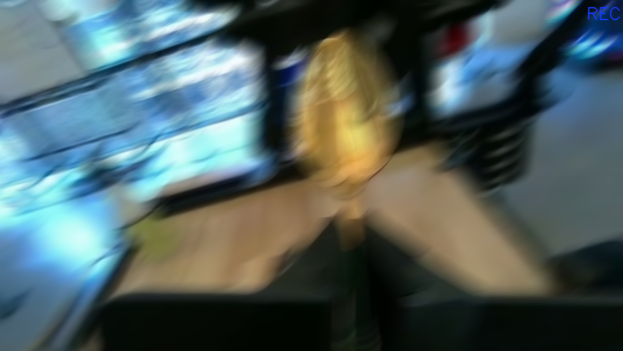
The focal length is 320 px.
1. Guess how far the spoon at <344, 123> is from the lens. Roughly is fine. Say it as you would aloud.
ten centimetres
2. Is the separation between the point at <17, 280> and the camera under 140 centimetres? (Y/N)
N
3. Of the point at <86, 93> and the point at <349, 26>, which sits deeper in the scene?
the point at <86, 93>
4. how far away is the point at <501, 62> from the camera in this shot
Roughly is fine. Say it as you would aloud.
two hundred eighty-eight centimetres
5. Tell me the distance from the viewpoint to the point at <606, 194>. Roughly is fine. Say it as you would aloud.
one hundred forty-six centimetres
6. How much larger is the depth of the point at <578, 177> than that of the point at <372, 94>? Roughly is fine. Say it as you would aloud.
one hundred forty-eight centimetres
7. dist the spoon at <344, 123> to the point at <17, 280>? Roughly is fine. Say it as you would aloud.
two hundred ninety-five centimetres
